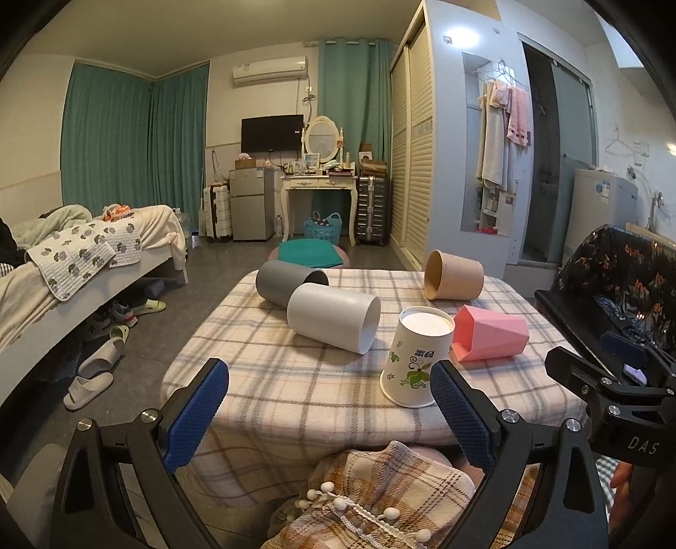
> is the white cup seen at (334, 323) further away than 20 cm from cam
Yes or no?
Yes
> What's the camera depth reading for the brown cup seen at (454, 281)? Give it in centimetres.
~39.3 cm
> Check whether the worktop seen at (296, 380) lies at a greater depth than the paper cup seen at (416, 359). Yes or no?
Yes
> Which object lies further away from the lens, the grey cup seen at (287, 283) or the pink cup seen at (490, 334)?
The grey cup
> Give me the range from the camera to the spot at pixel (178, 101). Give it in centimetres.
~239.2 cm
> Check the photo: how much farther is the spot at pixel (224, 290) than the spot at pixel (355, 404)? Give it in centimetres.
~140.9 cm
> What's the z-distance of the spot at pixel (443, 409) from the camera? Give it in centimetres.
~9.1 cm
